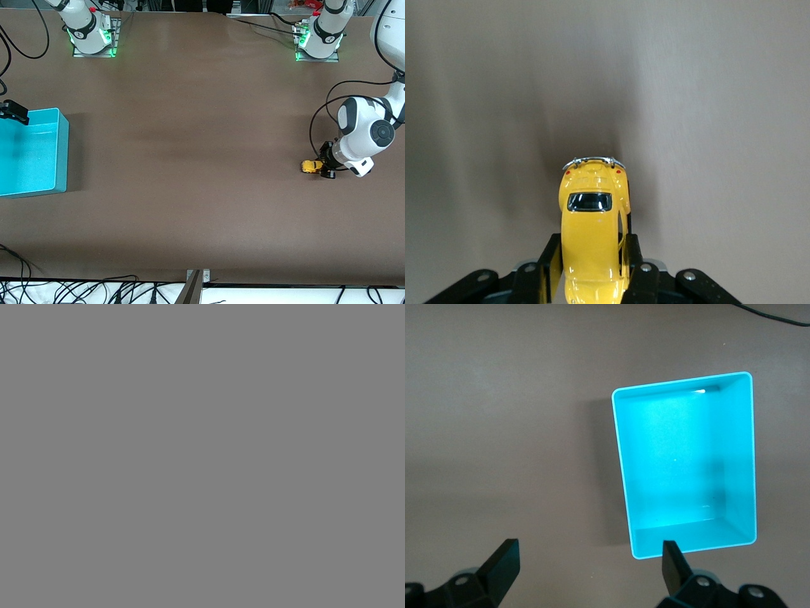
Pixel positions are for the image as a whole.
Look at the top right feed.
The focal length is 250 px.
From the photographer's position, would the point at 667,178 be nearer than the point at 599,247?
No

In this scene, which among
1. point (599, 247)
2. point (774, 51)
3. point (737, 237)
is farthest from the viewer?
point (737, 237)

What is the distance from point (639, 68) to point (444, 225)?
192 mm

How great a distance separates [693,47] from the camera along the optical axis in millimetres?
163

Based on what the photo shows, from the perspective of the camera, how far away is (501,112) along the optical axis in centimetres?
17.4

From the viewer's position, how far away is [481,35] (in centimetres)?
16.4

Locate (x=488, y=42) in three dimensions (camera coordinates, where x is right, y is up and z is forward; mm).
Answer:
(-82, 76, 165)

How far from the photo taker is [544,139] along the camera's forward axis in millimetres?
177

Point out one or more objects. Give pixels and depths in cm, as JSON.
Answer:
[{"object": "yellow beetle car", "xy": [593, 228], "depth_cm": 14.1}]

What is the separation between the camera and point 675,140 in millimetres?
176

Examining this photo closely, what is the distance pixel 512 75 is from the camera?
169 mm

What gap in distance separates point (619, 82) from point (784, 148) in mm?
128

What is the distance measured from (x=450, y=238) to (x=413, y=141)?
8.1 centimetres

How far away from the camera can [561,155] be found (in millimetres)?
179

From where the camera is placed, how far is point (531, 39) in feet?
0.539

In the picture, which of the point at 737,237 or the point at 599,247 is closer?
the point at 599,247

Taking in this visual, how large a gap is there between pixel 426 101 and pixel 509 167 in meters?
0.074

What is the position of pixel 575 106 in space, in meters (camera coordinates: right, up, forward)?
(-0.023, 0.034, 0.172)
